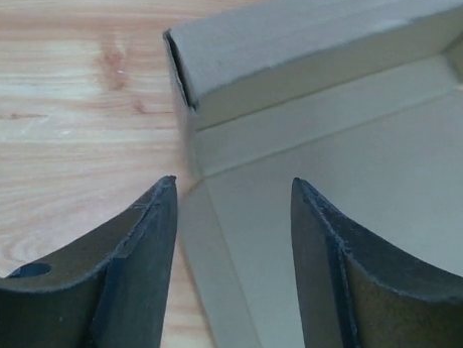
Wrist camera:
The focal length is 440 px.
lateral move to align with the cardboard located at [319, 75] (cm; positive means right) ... 4.9
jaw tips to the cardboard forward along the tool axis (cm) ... 10.8
